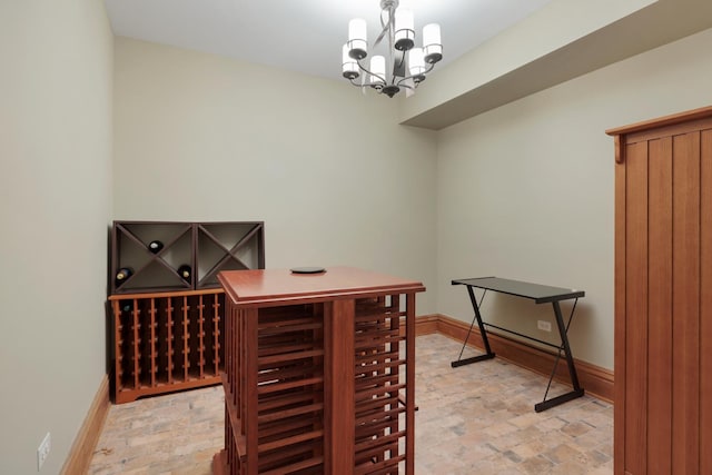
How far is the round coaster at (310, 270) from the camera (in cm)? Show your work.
Edge pixels: (290, 270), (326, 270)
Real size ≈ 18.1 cm
Apparent size = 326 − 290 = 36 px
Focal length ≈ 360 px
Depth = focal length × real size ÷ apparent size = 360 × 18.1 ÷ 36 = 181.0 cm
